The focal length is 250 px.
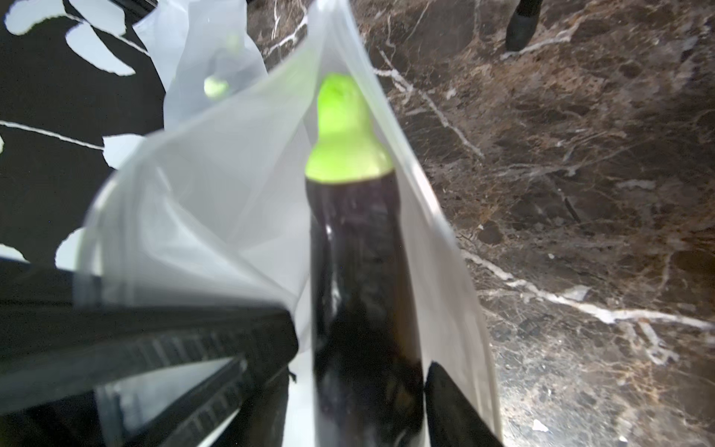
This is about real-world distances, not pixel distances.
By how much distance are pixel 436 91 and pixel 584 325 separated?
19.4 centimetres

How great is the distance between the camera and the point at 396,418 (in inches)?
3.24

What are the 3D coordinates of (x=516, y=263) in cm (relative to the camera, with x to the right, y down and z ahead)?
(11.5, 2.2, 17.6)

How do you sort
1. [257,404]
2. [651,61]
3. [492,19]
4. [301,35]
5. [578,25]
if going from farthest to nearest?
[301,35]
[492,19]
[578,25]
[651,61]
[257,404]

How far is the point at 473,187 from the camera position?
0.197 m

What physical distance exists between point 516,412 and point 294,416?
0.209m

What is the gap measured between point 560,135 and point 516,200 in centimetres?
4.7

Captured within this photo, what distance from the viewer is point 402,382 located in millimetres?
84

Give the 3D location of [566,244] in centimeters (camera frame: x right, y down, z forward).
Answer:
(13.8, 0.9, 16.2)

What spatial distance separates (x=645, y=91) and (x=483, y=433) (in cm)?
20.8

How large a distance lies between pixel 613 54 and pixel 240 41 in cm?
40.5

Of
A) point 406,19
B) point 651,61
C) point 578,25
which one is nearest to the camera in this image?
point 651,61

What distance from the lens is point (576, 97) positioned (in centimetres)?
16.7

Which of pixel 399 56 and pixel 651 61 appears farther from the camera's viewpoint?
pixel 399 56

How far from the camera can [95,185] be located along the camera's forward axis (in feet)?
1.529

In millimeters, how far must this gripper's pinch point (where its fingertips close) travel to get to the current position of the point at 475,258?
136

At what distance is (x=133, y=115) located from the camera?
19.80 inches

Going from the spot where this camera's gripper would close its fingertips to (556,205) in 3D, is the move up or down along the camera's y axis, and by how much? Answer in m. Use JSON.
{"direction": "up", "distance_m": 0.066}

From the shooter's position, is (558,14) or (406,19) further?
(406,19)

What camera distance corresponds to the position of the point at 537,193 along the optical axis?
17.3cm

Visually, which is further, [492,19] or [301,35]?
[301,35]

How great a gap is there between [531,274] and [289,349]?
169 mm

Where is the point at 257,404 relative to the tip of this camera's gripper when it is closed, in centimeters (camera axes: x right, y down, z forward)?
(-2.8, -0.4, -2.4)

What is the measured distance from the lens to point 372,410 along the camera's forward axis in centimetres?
8.2

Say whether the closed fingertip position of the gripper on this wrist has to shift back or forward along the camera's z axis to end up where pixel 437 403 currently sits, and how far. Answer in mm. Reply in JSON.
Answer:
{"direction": "back", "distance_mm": 19}

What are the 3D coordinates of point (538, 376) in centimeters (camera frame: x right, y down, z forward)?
(12.0, 8.9, 16.3)

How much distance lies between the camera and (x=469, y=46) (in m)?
0.209
